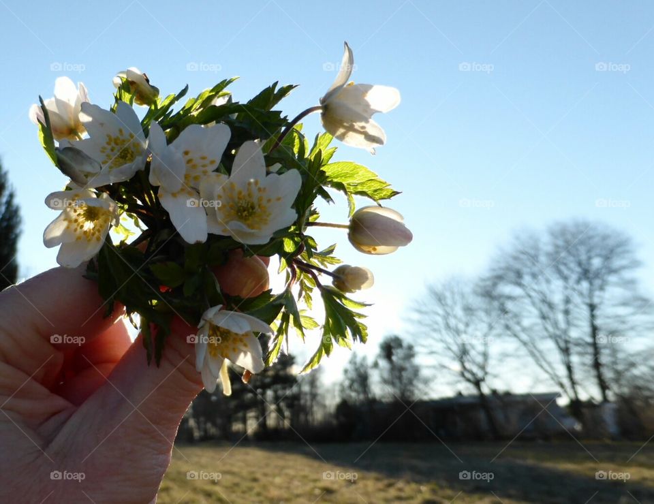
What's the distance to the green leaf at x=357, y=181 from the camera position? I need it in centimeters. Just the number.
27.6

How much distance separates the camera from point x=130, y=397? I need it in centimeters. Just the number.
26.5

In the actual world, the bouquet of white flowers at x=215, y=210 is how far from point x=130, y=397? I need it in centimeters. Just the number.
7.0

